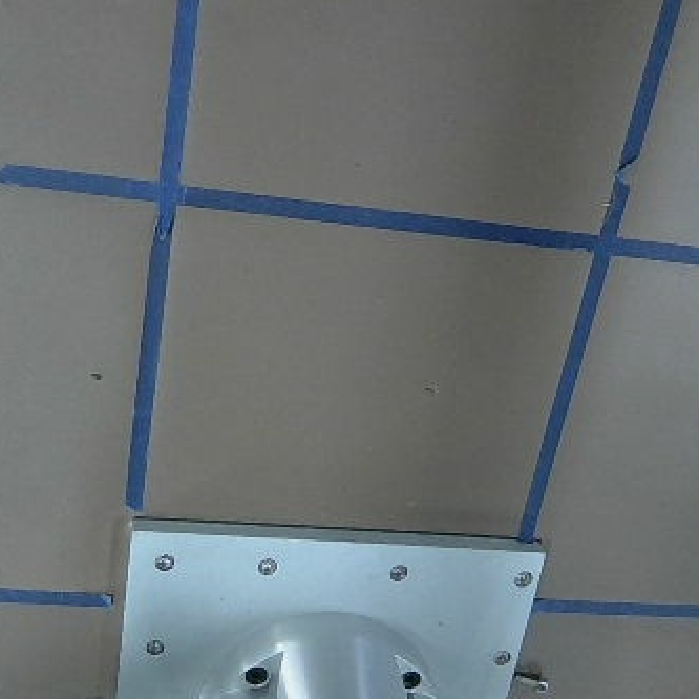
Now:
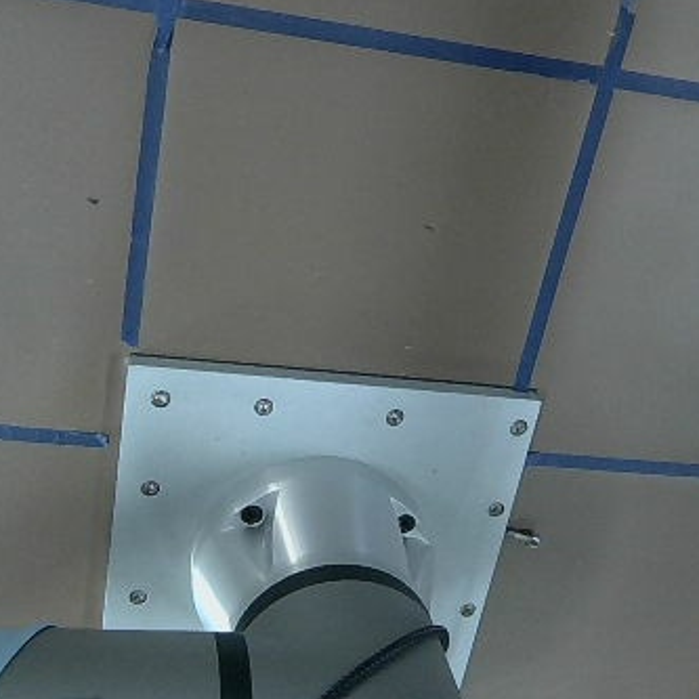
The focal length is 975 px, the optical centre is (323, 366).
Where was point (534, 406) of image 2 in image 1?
[538, 557]
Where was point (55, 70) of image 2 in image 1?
[58, 256]
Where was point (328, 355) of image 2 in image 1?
[331, 514]
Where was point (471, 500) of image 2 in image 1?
[477, 650]
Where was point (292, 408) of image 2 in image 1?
[296, 567]
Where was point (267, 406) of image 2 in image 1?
[271, 565]
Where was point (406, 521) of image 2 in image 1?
[410, 677]
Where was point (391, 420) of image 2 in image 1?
[395, 576]
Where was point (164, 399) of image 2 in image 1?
[168, 563]
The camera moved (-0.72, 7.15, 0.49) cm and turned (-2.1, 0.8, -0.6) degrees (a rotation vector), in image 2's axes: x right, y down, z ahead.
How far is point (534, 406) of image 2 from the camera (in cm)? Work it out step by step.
In image 1: (538, 557)
Lens distortion: small
With the camera's turn undone = (538, 557) rotated by (2.1, -0.8, 0.6) degrees = (521, 522)
Parallax in y = 522 - 406 = 116 px
Pixels from centre = 522 - 366 = 156 px
Depth = (focal length * move down - pixels from centre * move ahead) / parallax = (975 * 7.15 - 156 * 0.49) / 116 = (6971.25 - 76.44) / 116 = 6894.81 / 116 = 59.4 cm
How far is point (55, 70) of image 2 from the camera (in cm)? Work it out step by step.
In image 1: (58, 256)
Lens distortion: small
With the camera's turn undone = (58, 256) rotated by (2.1, -0.8, 0.6) degrees = (43, 216)
Parallax in y = 216 - 70 = 146 px
Pixels from centre = 216 - 366 = -150 px
Depth = (focal length * move down - pixels from centre * move ahead) / parallax = (975 * 7.15 - (-150) * 0.49) / 146 = (6971.25 - (-73.5)) / 146 = 7044.75 / 146 = 48.3 cm
